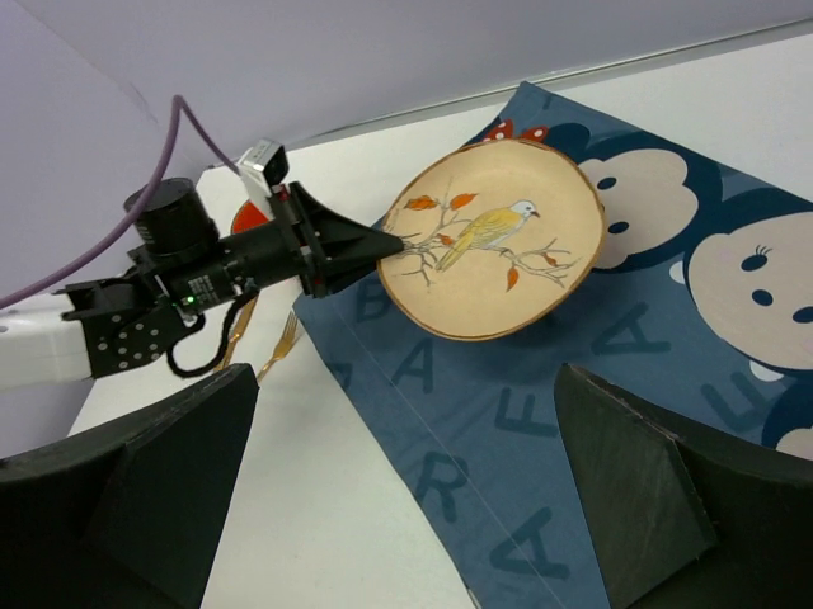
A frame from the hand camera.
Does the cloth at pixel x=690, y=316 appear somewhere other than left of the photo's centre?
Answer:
Yes.
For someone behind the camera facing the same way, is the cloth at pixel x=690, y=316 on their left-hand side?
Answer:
No.
